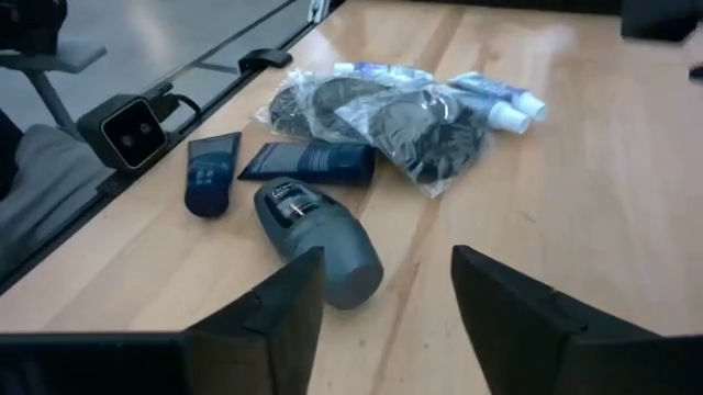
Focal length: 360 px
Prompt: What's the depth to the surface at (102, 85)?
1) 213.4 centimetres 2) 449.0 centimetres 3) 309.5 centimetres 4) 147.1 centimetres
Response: 1)

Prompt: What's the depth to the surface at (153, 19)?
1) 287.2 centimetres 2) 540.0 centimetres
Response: 1)

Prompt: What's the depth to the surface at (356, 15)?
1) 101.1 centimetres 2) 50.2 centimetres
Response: 2)

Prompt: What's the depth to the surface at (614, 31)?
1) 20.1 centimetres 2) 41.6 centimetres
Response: 2)

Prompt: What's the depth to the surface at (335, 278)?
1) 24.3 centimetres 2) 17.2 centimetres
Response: 2)

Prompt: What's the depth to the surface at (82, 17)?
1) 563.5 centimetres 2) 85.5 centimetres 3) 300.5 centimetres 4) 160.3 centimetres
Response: 3)

